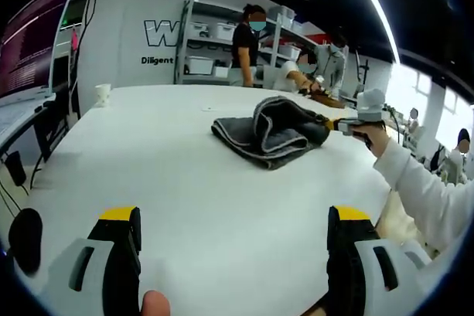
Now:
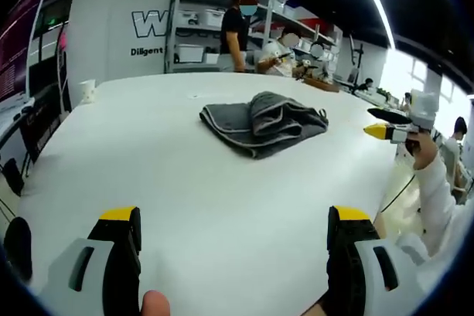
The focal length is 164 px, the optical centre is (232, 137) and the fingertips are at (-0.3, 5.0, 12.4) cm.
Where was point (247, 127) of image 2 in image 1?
[255, 138]
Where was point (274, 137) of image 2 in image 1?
[283, 149]
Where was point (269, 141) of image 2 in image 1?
[278, 153]
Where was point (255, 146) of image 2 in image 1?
[267, 158]
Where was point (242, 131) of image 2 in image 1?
[252, 144]
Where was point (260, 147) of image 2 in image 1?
[271, 159]
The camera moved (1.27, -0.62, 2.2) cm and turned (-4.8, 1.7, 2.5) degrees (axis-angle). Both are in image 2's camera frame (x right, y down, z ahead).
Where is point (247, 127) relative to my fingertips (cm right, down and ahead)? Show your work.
In image 1: (255, 138)
Lens distortion: small
With the camera's turn undone = (255, 138) rotated by (4.8, -1.7, -2.5) degrees = (250, 123)
Parallax in y = 123 - 127 = -4 px, too small to triangulate
Depth by eye ≈ 32.8 cm
Right of the camera ≈ 3.0 cm
Down from the camera ≈ -2.2 cm
Offset = (right, down, depth) - fingertips = (3.0, -2.2, 32.8) - (-0.3, 5.0, 12.4) = (3.3, -7.2, 20.4) cm
If I closed now, would that point be between the fingertips? no
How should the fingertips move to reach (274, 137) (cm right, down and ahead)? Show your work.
In image 1: (283, 149)
Lens distortion: small
With the camera's turn undone = (283, 149) rotated by (4.8, -1.7, -2.5) degrees = (278, 133)
Parallax in x = 278 - 274 = 4 px, too small to triangulate
Depth by eye ≈ 30.5 cm
Right of the camera ≈ 8.1 cm
Down from the camera ≈ -0.1 cm
Offset = (right, down, depth) - fingertips = (8.1, -0.1, 30.5) - (-0.3, 5.0, 12.4) = (8.4, -5.1, 18.1) cm
If I closed now, would that point be between the fingertips? no
